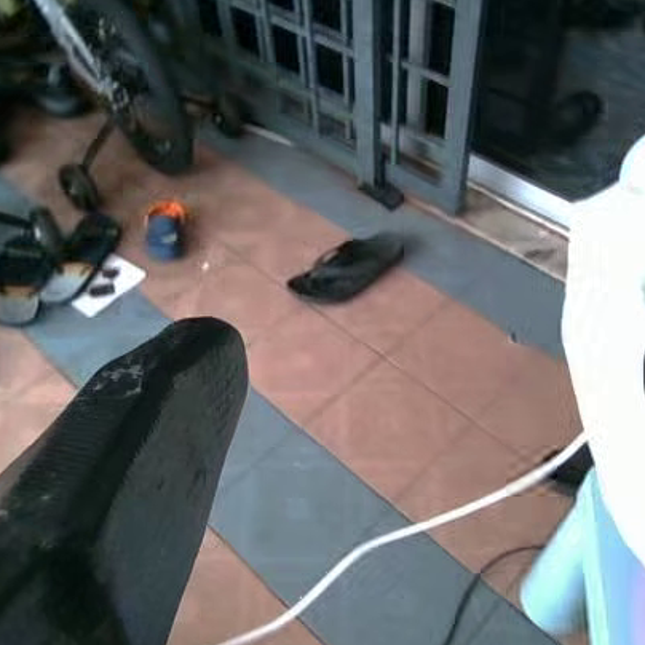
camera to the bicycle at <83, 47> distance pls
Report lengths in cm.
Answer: Roughly 123.9 cm
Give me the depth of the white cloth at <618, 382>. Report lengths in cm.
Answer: Roughly 31.3 cm
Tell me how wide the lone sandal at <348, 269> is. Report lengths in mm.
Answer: Roughly 100 mm
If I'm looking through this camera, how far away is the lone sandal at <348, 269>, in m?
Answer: Roughly 1.183 m
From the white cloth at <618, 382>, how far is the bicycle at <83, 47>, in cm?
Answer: Roughly 130.1 cm
